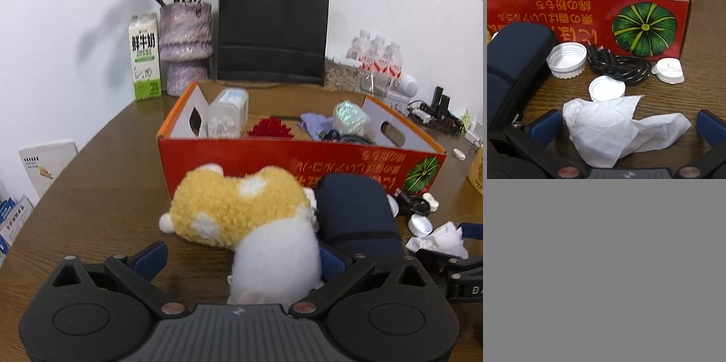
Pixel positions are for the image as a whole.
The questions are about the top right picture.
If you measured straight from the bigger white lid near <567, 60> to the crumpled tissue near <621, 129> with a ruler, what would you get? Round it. 0.11 m.
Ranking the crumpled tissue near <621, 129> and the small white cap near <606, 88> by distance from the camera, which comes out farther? The small white cap.
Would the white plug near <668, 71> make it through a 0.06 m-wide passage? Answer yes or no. Yes.
